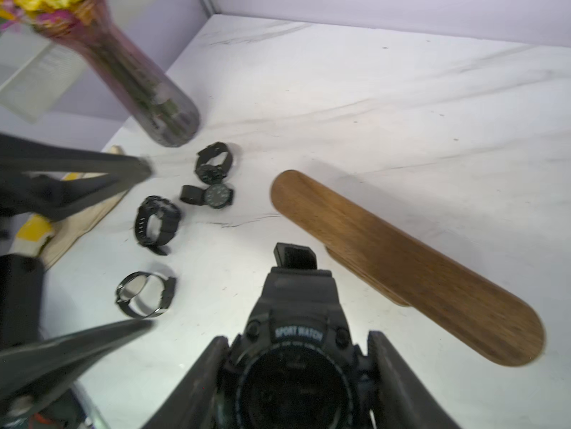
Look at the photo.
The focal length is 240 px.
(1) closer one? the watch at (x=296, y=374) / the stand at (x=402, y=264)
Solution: the watch
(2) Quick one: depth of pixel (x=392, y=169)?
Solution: approx. 32.9 centimetres
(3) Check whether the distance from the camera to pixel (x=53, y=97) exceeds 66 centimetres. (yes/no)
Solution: no
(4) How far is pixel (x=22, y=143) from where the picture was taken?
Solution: approx. 11.1 centimetres
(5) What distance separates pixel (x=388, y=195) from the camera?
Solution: approx. 31.8 centimetres
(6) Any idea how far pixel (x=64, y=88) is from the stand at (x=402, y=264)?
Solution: approx. 53.6 centimetres
